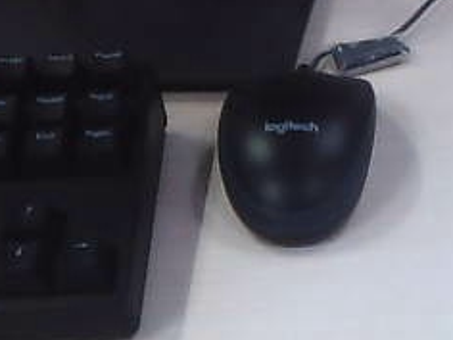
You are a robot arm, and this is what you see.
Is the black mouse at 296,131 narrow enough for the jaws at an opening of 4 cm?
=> No
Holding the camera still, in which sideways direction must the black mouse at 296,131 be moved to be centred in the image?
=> left
